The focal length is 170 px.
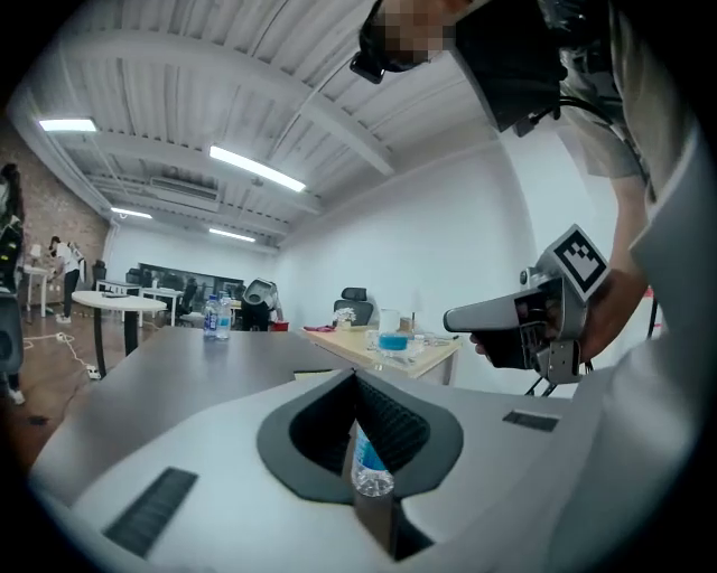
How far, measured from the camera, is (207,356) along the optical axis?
479mm

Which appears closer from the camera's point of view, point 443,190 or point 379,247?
point 443,190

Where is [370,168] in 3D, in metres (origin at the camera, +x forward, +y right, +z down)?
(2.391, 0.202, -1.856)

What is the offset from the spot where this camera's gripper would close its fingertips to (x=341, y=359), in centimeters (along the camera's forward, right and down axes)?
(58.9, -8.0, 27.8)

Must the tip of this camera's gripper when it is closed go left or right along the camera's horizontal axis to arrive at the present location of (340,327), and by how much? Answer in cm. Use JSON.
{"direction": "left", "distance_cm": 16.5}

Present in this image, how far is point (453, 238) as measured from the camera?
1.553 meters

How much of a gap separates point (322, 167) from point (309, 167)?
20.7cm

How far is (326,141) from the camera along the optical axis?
1.884 m

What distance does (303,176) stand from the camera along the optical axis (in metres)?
2.632

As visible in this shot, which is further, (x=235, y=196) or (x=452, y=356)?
(x=235, y=196)

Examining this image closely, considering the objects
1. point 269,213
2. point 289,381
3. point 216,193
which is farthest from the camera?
point 269,213

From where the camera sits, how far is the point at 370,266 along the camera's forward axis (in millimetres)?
2318

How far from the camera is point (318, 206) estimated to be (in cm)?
331.1

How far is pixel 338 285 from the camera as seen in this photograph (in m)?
2.758

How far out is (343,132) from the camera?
144.4cm

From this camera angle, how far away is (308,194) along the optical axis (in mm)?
3142

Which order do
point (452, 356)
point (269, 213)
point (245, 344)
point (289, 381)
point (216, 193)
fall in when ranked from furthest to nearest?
point (269, 213)
point (216, 193)
point (452, 356)
point (245, 344)
point (289, 381)

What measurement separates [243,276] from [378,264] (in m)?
4.521

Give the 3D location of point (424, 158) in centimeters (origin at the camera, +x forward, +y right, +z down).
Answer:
(175.7, 83.4, -158.7)

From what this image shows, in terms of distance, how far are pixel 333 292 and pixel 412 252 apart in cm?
151.8

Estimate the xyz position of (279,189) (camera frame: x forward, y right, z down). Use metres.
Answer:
(2.707, -1.430, -1.739)

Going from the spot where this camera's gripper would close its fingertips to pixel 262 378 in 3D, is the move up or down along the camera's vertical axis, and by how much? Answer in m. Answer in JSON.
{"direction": "down", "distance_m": 0.234}

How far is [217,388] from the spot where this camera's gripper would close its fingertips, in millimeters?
474

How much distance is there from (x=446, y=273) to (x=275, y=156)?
291.4 centimetres

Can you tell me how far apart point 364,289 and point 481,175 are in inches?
73.71

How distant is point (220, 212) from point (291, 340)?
4355mm

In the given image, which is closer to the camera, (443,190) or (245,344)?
(245,344)
